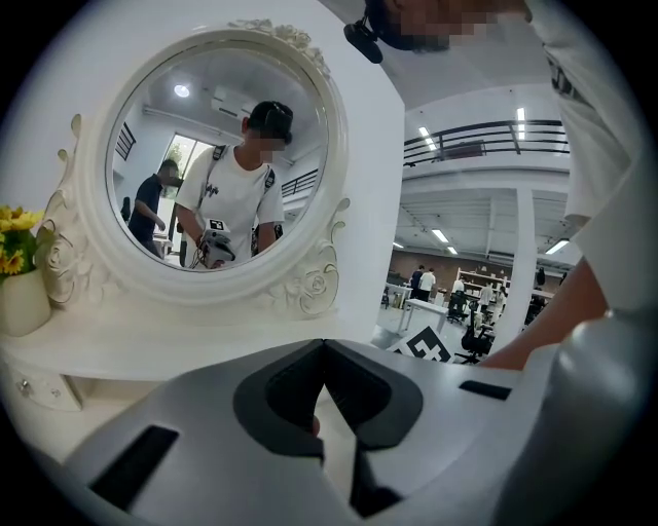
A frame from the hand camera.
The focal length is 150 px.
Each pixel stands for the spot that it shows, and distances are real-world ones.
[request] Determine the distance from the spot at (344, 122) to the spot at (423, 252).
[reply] roughly 521.9cm
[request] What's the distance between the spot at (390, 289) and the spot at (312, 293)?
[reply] roughly 450.8cm
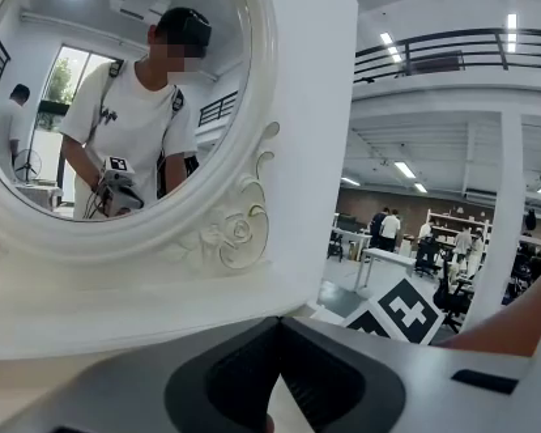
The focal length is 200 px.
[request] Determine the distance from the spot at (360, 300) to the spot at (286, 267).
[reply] roughly 233.0cm
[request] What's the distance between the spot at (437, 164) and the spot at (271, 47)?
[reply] roughly 439.5cm
